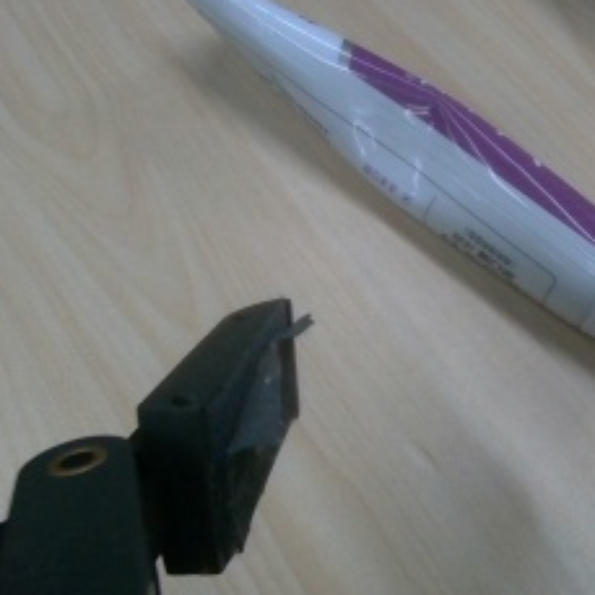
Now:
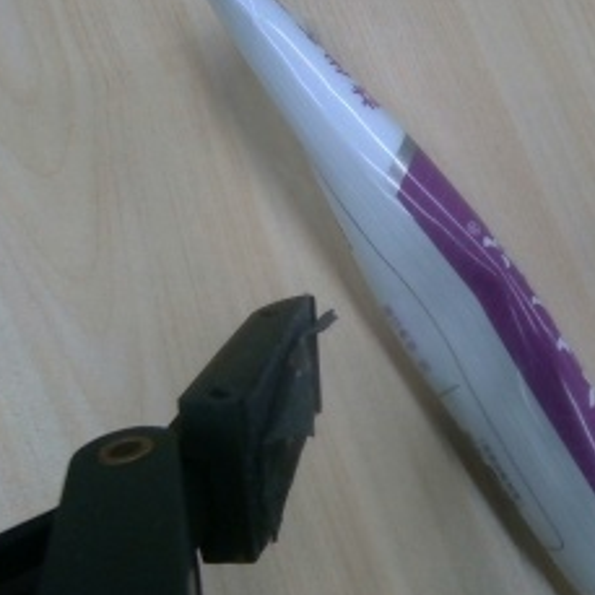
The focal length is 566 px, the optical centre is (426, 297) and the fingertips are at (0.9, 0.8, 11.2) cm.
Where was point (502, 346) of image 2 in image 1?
[461, 150]
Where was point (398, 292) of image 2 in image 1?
[369, 148]
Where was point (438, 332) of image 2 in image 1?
[407, 164]
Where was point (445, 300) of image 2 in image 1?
[402, 134]
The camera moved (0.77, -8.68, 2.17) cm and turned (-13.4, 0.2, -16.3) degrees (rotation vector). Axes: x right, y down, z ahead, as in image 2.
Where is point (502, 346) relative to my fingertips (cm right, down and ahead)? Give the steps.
Match in image 1: (461, 150)
Lens distortion: small
Without the rotation = (461, 150) rotated by (13.4, -0.2, 16.3) degrees = (526, 16)
Parallax in y = 16 - 346 = -330 px
Pixels from centre = 16 - 297 = -281 px
Depth = (focal length * move down - pixels from centre * move ahead) / parallax = (566 * (-8.68) - (-281) * 2.17) / (-330) = (-4912.88 - (-609.77)) / (-330) = -4303.11 / (-330) = 13.0 cm
Right of the camera = (x - centre x) * depth / focal length = (502 - 426) * 13.0 / 566 = 1.7 cm
Down from the camera = (y - centre y) * depth / focal length = (346 - 297) * 13.0 / 566 = 1.1 cm
Offset = (right, down, depth) - fingertips = (1.7, 1.1, 13.0) - (0.9, 0.8, 11.2) = (0.8, 0.3, 1.8) cm
Would closing now pinch that exact spot? no
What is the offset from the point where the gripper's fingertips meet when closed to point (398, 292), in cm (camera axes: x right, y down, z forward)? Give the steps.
Match in image 1: (369, 148)
Lens distortion: small
Without the rotation = (369, 148) rotated by (13.4, -0.2, 16.3) degrees = (430, -16)
Parallax in y = -16 - 292 = -308 px
Pixels from centre = -16 - 297 = -313 px
Depth = (focal length * move down - pixels from centre * move ahead) / parallax = (566 * (-8.68) - (-313) * 2.17) / (-308) = (-4912.88 - (-679.21)) / (-308) = -4233.67 / (-308) = 13.7 cm
Right of the camera = (x - centre x) * depth / focal length = (398 - 426) * 13.7 / 566 = -0.7 cm
Down from the camera = (y - centre y) * depth / focal length = (292 - 297) * 13.7 / 566 = -0.1 cm
Offset = (right, down, depth) - fingertips = (-0.7, -0.1, 13.7) - (0.9, 0.8, 11.2) = (-1.6, -0.9, 2.5) cm
Would closing now pinch that exact spot? no
